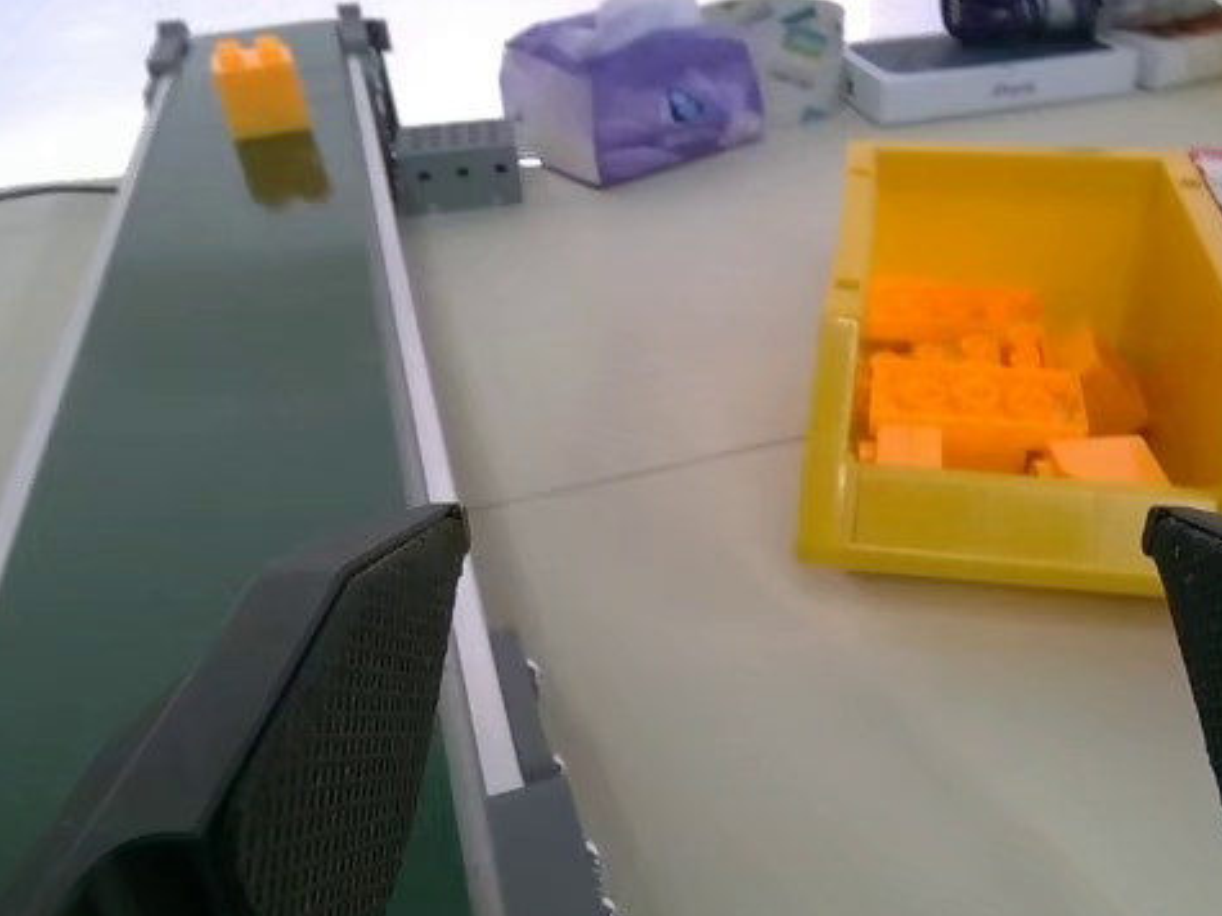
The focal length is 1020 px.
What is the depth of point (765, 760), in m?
0.24
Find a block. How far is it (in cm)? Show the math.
Pixel: (255, 78)
Opposite edges: (217, 92), (299, 80)
Apparent span = √((299 - 217)² + (92 - 80)²) = 83 px
True span ≈ 3.3 cm
Distance = focal length · true span / apparent span = 1020 · 3.3 / 83 = 40.6 cm
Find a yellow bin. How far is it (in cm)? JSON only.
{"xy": [1050, 361], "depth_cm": 33.8}
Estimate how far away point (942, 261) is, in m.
0.38
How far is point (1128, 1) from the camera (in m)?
0.64
